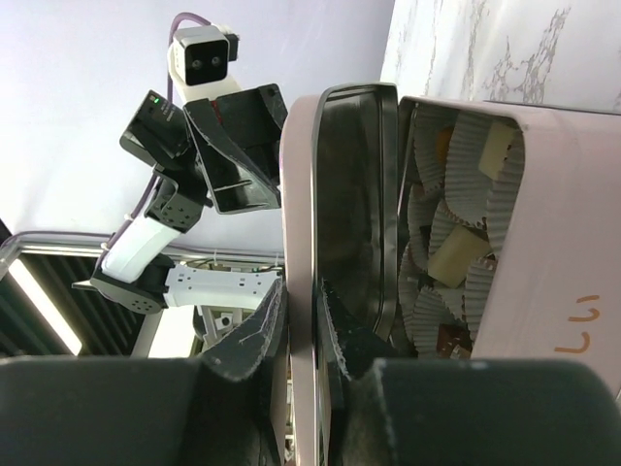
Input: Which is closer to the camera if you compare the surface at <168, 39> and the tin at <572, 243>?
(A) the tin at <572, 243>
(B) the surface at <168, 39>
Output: A
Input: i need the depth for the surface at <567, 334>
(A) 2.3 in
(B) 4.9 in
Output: B
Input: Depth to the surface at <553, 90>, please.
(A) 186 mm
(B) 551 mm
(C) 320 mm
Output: A
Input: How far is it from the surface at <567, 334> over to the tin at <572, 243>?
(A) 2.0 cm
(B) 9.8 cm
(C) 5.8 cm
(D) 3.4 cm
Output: D
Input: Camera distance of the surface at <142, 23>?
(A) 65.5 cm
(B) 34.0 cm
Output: A
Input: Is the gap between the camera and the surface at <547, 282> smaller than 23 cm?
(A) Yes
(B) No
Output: A
